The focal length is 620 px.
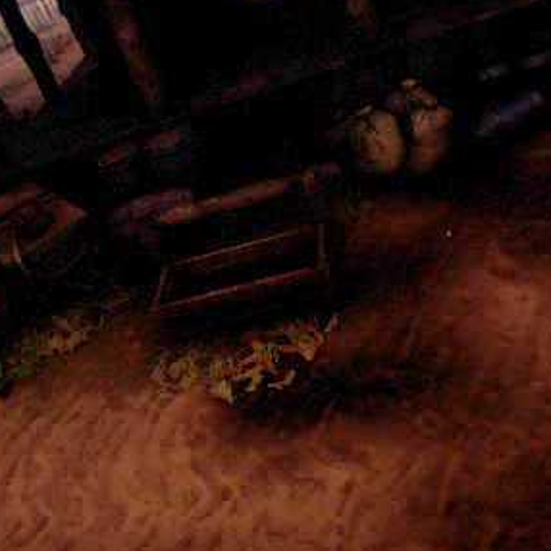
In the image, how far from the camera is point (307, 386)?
453 centimetres

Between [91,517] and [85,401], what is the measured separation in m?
1.27

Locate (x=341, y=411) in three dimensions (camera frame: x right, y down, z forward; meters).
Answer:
(0.46, 0.97, 4.23)

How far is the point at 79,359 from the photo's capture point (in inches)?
226

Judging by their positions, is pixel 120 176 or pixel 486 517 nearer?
pixel 486 517

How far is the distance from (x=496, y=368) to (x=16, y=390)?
4.24 meters

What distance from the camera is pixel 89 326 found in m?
6.10

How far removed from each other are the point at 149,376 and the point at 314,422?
1700mm

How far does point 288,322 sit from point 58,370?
2274 millimetres

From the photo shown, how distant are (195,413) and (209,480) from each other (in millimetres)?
703

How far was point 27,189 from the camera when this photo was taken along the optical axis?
24.7 ft

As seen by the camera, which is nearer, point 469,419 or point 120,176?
point 469,419

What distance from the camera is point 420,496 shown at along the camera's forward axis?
3.50m

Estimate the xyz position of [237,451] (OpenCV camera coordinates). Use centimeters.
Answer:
(-27, 126, 421)

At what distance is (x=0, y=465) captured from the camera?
4.84 meters

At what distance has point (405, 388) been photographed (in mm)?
4234

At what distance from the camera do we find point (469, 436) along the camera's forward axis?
148 inches

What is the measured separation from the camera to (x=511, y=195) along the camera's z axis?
5750mm

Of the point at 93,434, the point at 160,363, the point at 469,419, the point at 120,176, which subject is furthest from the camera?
the point at 120,176

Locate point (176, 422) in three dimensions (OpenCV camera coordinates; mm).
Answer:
(-776, 1164, 4643)

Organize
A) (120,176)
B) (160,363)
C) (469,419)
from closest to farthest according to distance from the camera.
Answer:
(469,419)
(160,363)
(120,176)

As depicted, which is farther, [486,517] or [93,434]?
[93,434]

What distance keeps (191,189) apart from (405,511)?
421 centimetres
